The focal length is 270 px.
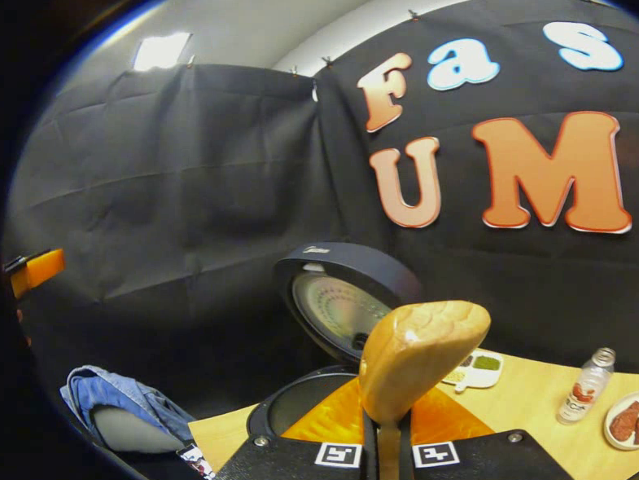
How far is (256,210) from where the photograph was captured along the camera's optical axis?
96.4 centimetres

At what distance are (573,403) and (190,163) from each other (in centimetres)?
124.1

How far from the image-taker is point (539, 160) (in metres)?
0.396

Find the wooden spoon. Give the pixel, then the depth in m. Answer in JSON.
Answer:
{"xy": [419, 356], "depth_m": 0.068}

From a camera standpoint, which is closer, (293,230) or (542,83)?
(542,83)

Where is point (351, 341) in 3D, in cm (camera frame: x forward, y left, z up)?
(36.5, -4.2, -17.4)

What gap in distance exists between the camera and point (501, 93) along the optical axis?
43.9 centimetres

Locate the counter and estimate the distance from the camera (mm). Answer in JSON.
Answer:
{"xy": [537, 415], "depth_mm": 240}

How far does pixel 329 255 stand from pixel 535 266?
0.510 meters

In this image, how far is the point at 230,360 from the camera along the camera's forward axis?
872 mm

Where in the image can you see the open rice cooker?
[340,299]

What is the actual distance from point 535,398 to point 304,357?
0.929m

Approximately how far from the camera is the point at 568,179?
0.343 metres

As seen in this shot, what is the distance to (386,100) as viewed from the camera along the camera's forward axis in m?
0.757

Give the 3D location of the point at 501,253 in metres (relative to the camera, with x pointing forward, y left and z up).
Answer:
(0.520, -0.436, -0.031)

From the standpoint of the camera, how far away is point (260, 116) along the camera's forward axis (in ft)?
3.230

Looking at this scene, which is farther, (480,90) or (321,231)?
(321,231)

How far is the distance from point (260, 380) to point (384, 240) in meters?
0.814

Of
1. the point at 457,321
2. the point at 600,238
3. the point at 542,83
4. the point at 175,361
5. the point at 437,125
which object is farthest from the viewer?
the point at 175,361

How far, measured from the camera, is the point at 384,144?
0.796 m
